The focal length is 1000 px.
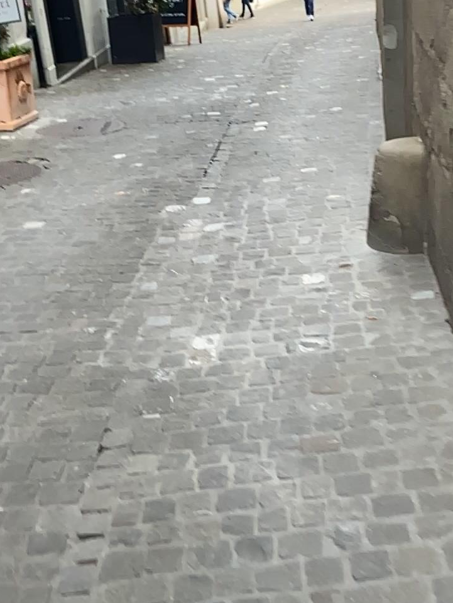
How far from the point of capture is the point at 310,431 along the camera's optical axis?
2.98 m

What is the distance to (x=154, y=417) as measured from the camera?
125 inches

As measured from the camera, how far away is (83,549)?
2.58m

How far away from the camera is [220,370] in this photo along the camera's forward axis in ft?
11.3

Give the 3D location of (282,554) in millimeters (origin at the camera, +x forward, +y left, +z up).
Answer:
(2464, -135, -604)

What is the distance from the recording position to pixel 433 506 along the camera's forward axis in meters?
2.54

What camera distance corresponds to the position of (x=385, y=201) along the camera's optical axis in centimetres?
440

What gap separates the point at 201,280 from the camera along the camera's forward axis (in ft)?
13.9

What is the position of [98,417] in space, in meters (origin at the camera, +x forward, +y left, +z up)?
(3.21, 0.40, -0.36)

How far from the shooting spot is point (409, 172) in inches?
169

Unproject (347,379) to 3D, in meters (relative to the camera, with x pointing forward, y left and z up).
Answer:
(3.25, -0.39, -0.25)

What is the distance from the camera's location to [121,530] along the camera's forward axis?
8.64 feet
